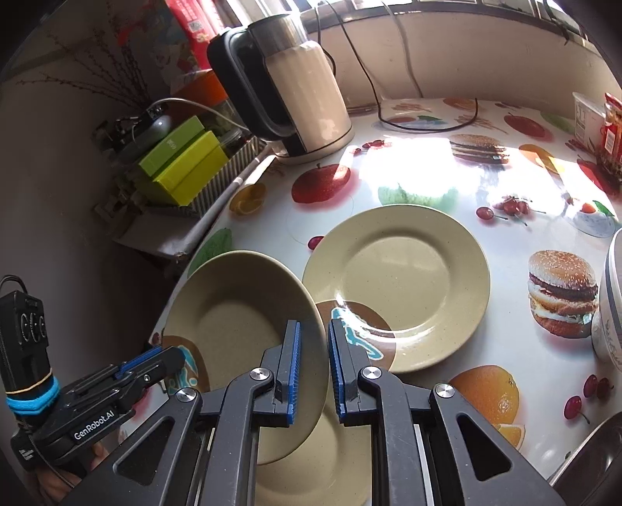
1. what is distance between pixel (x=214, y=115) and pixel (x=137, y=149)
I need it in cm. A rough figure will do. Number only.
18
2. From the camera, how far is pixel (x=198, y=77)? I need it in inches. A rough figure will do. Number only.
14
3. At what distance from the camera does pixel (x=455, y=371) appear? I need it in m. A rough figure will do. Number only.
0.13
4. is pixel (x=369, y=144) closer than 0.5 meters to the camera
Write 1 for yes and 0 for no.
1
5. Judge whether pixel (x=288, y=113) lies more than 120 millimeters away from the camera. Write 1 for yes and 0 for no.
1
